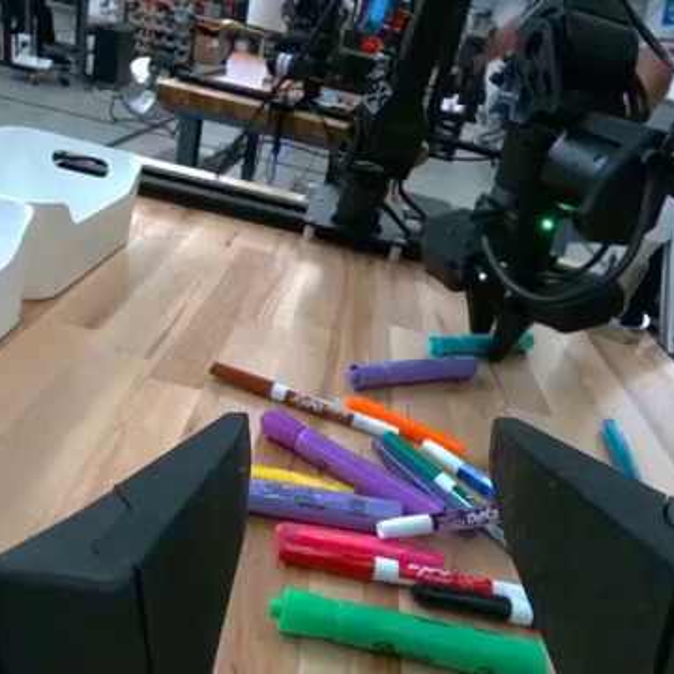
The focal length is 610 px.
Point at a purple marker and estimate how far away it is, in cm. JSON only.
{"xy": [326, 455], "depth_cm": 35.7}
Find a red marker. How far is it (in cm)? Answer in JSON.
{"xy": [351, 564], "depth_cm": 28.9}
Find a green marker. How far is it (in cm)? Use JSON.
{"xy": [446, 644], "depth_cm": 25.4}
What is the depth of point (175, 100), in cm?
160.3
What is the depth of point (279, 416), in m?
0.377
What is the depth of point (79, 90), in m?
4.682
